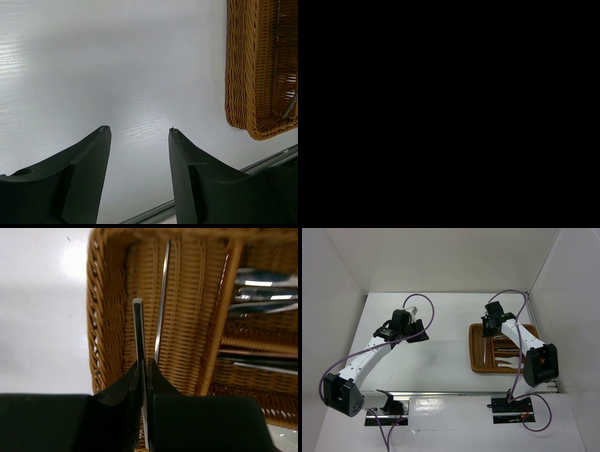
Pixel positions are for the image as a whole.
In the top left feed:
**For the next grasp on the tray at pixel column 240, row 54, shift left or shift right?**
Right.

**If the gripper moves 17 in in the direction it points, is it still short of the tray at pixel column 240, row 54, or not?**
No.

